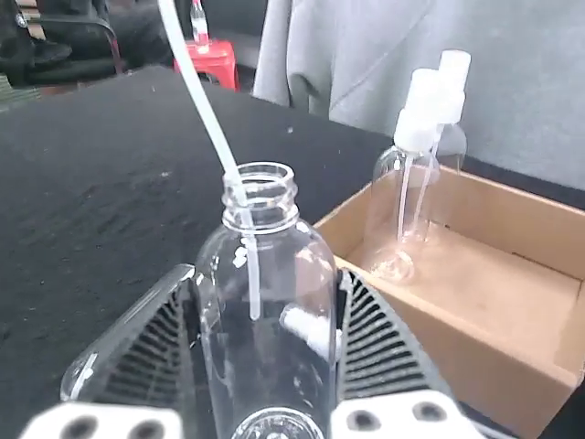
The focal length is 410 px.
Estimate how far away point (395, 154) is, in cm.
26.1
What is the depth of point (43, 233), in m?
0.36
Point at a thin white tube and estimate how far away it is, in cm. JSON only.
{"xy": [252, 278], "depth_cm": 11.1}
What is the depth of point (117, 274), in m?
0.32
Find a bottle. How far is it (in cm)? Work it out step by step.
Position in the image: (271, 361)
Endpoints: (199, 300), (334, 300)
Span in pixels = 334 - 199 = 135 px
Real span ≈ 3.9 cm
Distance = focal length * real span / span in pixels = 410 * 3.9 / 135 = 11.8 cm
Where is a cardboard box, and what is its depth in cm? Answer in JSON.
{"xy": [492, 305], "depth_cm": 28.7}
